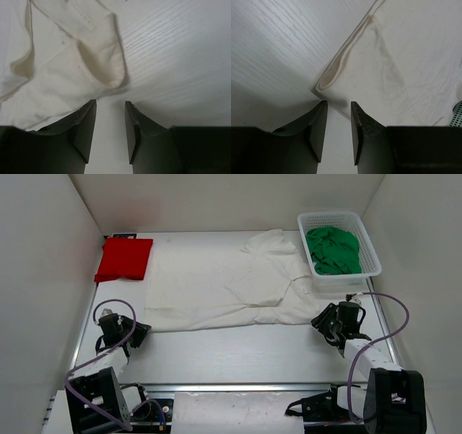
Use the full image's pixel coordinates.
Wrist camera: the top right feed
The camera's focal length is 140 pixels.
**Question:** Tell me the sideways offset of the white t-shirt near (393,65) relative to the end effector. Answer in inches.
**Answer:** That's 3.2 in to the right.

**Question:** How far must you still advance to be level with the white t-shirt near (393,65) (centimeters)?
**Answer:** 8.6 cm from the fingertips.

